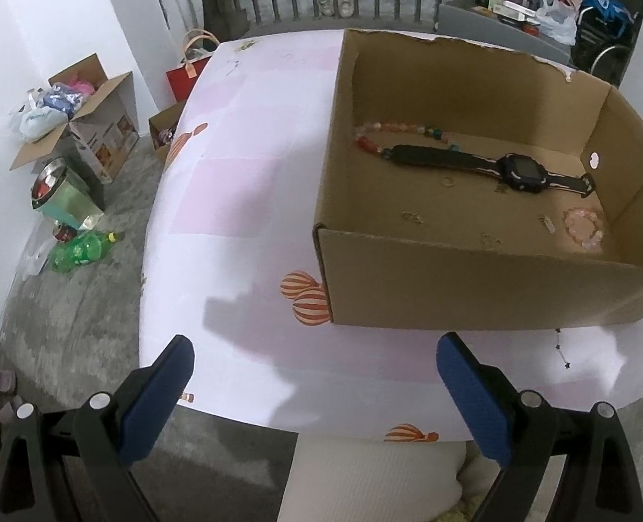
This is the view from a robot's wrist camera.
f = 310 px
**Question:** Please compare the black watch located at (513, 171) and the green bottle located at (80, 248) and say which is nearer to the camera.
**Answer:** black watch

**Question:** How far off is the pink-and-white balloon-print table located at (239, 186) from whoever took this picture? I need it in millimeters. Just the number.
**Answer:** 278

**Question:** Please report the distance between the lens and the surface at (271, 451). I need it in millimeters. Just the number.
**Answer:** 570

**Question:** Measure the straight-line distance from the surface at (379, 239) to the pink-and-white balloon-print table located at (239, 186). I need it in millimeters. Just the number.
**Answer:** 207

**Question:** how much further back is the surface at (279, 51) compared to the surface at (379, 239)
I need it in millimeters. Just the number.
**Answer:** 323

